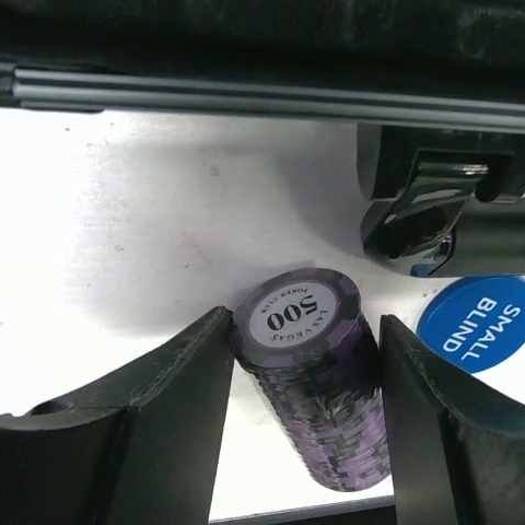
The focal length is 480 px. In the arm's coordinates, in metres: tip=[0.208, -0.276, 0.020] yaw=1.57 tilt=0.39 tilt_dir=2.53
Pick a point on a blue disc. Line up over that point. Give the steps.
Blue disc: at (477, 322)
Where the gripper would land: (305, 322)
Error right in the picture ~ 0.066 m
Error up in the picture ~ -0.017 m
Picture right, in the arm's axes = (cos(yaw), sin(yaw)) = (cos(1.57), sin(1.57)) = (0.001, 1.000)
Picture up, in the arm's axes = (-sin(yaw), cos(yaw)) = (-1.000, 0.001)
Move = error right * picture right + error up * picture up = 0.066 * (0.001, 1.000) + (-0.017) * (-1.000, 0.001) = (0.017, 0.066) m
Goal = tip + move = (0.208, -0.276) + (0.017, 0.066) = (0.225, -0.210) m
Distance to move = sqrt(0.017**2 + 0.066**2) = 0.068 m
Already lined up (within 0.02 m)? 0.068 >= 0.02, so no
